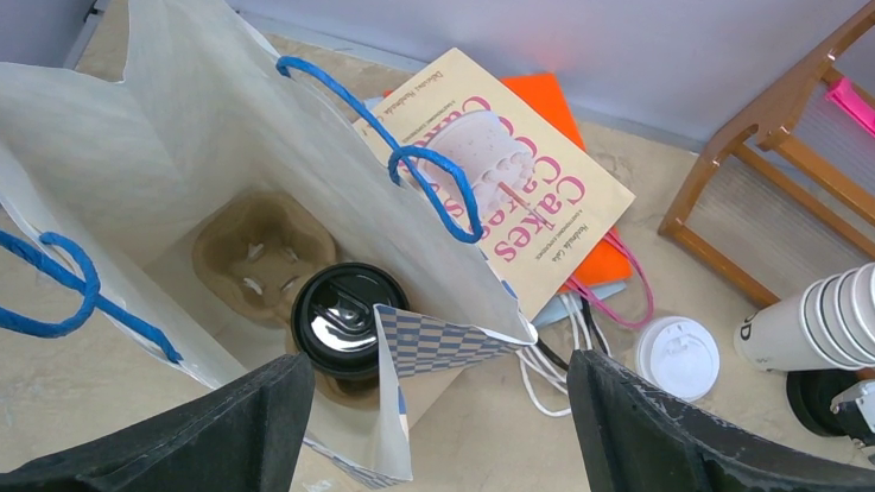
Operator: If your gaze crosses the photo side to side and lands on the white lid at x=677, y=351 earlier than the black lid at x=334, y=329, which edge is it heading toward, left or right?
Robot: left
Operator: If the camera pans right, will the white lid at x=677, y=351 drift toward the middle of the frame?
Robot: yes
